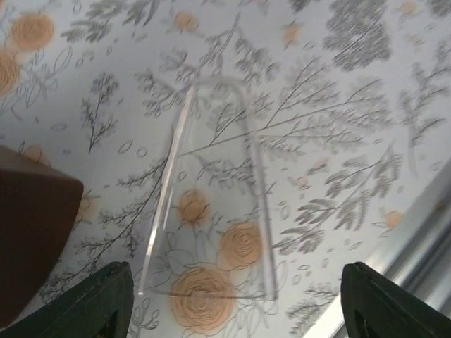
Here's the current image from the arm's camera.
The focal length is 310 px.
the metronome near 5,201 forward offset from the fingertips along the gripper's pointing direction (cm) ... 4.0
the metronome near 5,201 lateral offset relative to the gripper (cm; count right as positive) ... -10.1
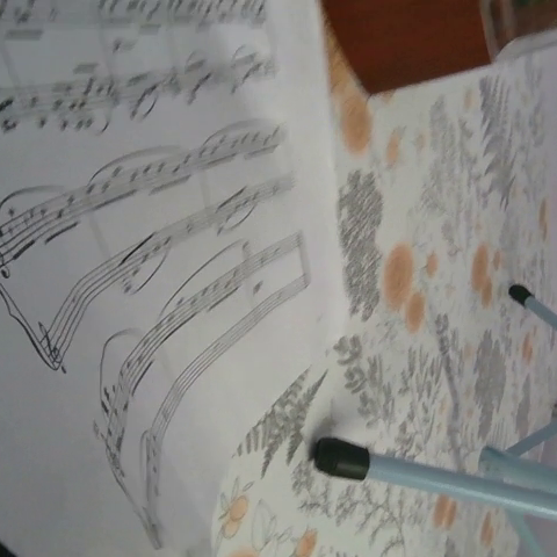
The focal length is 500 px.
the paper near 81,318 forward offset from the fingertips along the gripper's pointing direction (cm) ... 5.2
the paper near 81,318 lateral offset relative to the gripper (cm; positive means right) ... -7.1
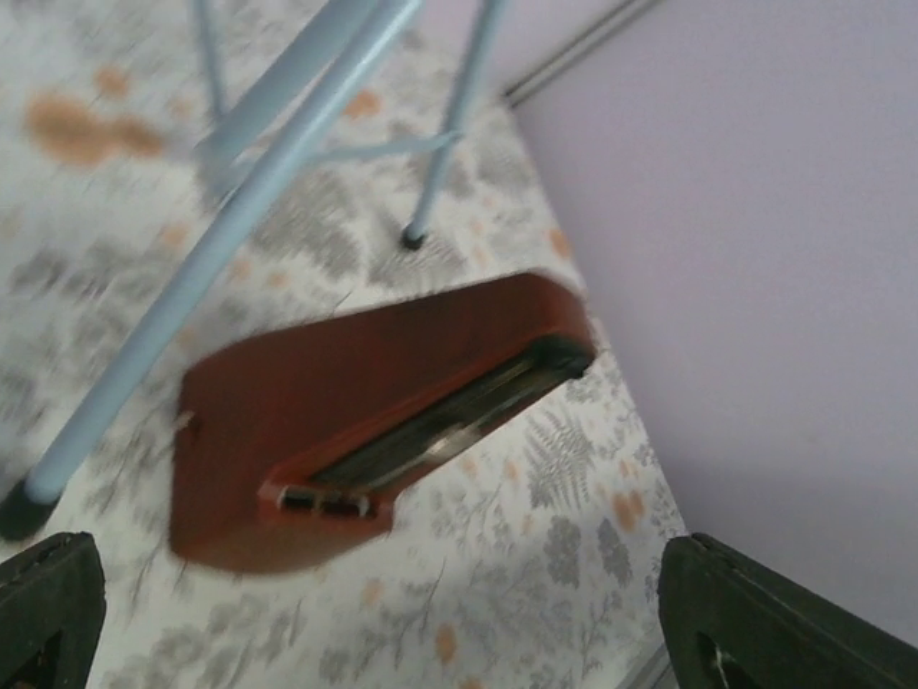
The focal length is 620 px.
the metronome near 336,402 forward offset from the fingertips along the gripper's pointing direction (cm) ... 14.1
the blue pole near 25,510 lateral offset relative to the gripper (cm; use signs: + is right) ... -13.5
